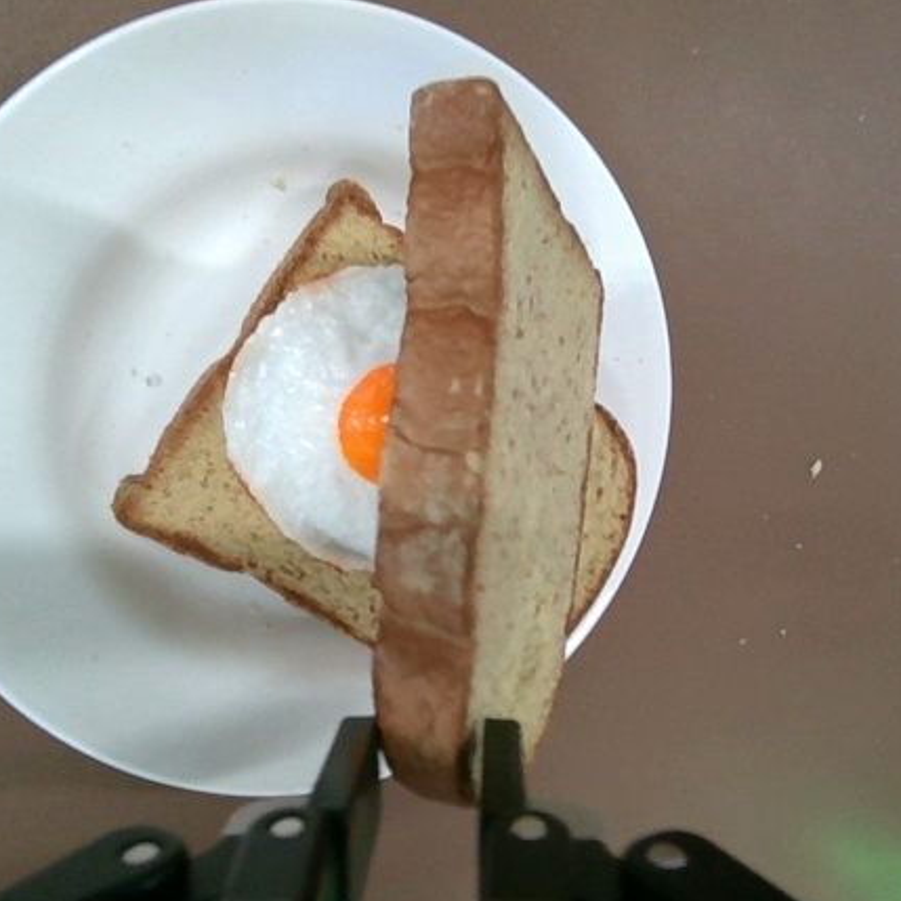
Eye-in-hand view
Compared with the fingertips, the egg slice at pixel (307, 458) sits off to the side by 4 cm left.
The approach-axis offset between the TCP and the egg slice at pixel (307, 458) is 7 cm.
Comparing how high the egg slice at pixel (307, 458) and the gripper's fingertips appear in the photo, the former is higher.
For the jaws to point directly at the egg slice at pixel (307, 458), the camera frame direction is up.
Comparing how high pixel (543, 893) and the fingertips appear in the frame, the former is lower.
